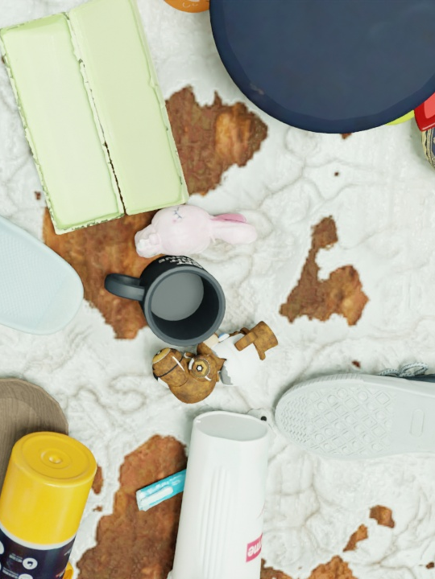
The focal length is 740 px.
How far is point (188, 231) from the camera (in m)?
0.647
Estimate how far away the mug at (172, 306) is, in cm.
66.9
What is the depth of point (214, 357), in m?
0.654
